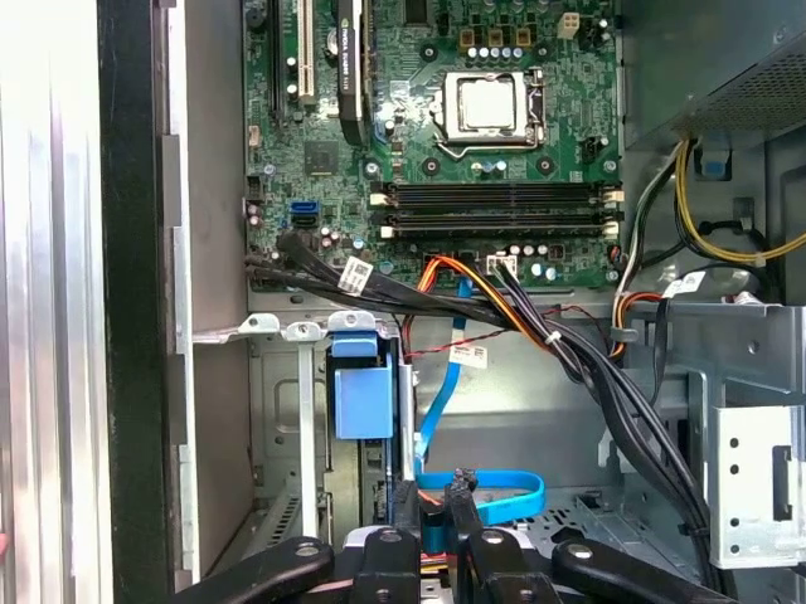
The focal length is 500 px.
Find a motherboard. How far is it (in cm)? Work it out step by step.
Position in the image: (421, 128)
Endpoints: (246, 144), (617, 144)
Size in the image = 617 - 246 = 371 px
True size ~ 24.2 cm
Depth = focal length * true size / size in the image = 500 * 24.2 / 371 = 32.6 cm
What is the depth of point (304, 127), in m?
0.322
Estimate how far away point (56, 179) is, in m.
0.338
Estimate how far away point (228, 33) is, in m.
0.295
